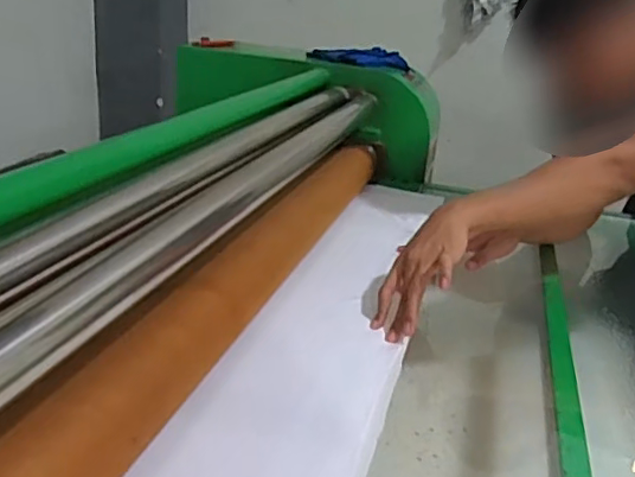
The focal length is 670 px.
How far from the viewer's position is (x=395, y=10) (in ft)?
6.549

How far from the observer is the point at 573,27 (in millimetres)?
1069

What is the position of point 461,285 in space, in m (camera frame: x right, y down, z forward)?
(0.264, 0.086, 1.212)

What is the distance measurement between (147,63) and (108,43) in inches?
5.04

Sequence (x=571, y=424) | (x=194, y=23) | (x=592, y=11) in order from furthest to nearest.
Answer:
(x=194, y=23) > (x=592, y=11) > (x=571, y=424)

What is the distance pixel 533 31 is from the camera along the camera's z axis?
3.545ft

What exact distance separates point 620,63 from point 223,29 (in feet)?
4.605

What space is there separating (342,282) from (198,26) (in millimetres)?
1488

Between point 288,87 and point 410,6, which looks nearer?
point 288,87

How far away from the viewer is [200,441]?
0.618 m

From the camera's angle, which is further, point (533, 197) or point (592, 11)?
point (592, 11)

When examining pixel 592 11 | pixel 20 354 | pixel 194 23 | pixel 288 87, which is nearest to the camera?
pixel 20 354

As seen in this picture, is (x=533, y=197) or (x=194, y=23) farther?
(x=194, y=23)

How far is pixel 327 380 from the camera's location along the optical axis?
73.3 cm

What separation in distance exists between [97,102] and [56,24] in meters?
0.365

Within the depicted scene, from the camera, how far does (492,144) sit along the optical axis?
6.336 feet

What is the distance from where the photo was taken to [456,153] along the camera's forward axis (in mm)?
2042

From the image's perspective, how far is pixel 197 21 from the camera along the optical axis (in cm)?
218.4

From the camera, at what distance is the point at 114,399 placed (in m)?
0.555

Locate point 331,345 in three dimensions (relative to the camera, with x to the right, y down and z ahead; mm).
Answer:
(17, 130, 808)

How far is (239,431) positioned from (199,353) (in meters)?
0.086

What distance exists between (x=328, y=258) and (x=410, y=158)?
0.486m

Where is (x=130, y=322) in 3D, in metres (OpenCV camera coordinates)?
(-0.169, 0.076, 0.613)
